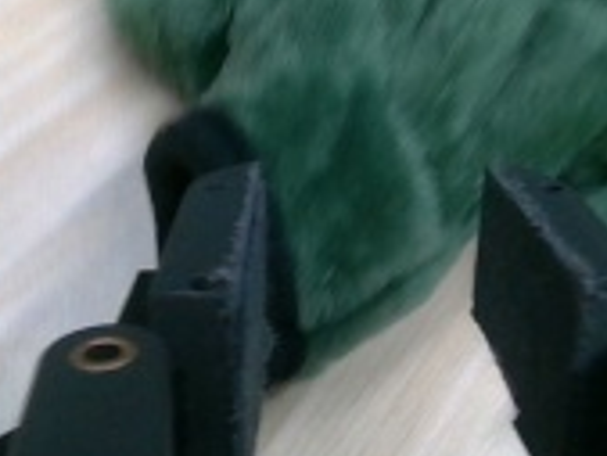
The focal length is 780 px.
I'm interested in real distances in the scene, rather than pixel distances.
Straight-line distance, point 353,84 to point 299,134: 14 millimeters.
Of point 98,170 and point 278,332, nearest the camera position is point 278,332.
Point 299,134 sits 141 millimeters from the camera.
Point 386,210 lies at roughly 146 millimeters from the camera.
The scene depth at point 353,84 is 144 millimeters.
